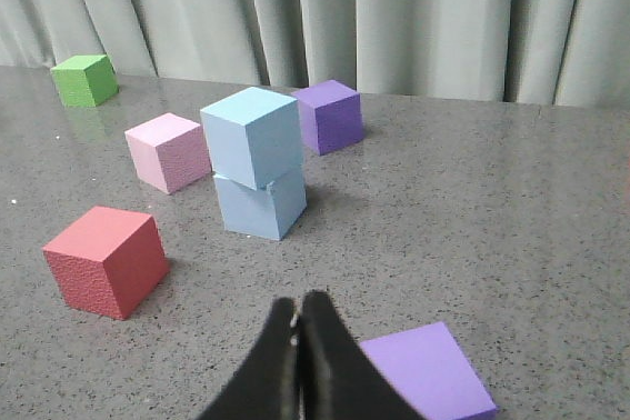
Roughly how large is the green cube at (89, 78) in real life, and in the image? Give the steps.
Physical size ≈ 8.7 cm
Endpoints: (58, 89), (114, 71)
Size in pixels = sqrt((114 - 58)^2 + (89 - 71)^2) = 59 px
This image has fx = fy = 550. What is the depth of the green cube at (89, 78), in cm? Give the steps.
Distance from the camera = focal length * physical size / size in pixels = 550 * 8.7 / 59 = 81.1 cm
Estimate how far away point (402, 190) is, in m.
0.55
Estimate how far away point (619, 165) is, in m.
0.54
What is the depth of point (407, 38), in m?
0.74
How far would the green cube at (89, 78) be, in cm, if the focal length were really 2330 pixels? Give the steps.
Distance from the camera = focal length * physical size / size in pixels = 2330 * 8.7 / 59 = 343.6 cm
